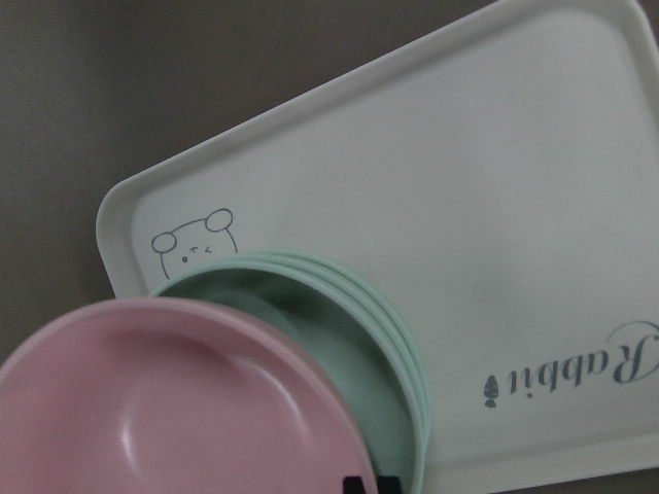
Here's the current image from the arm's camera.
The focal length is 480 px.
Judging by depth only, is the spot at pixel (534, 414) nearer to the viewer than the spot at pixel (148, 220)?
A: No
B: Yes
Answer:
B
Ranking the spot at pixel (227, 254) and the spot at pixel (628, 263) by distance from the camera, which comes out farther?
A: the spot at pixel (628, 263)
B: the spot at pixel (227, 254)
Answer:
B
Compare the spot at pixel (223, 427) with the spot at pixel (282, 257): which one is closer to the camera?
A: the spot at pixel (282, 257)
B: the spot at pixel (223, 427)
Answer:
B
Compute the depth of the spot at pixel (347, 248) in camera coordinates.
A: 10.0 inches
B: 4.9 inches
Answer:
A
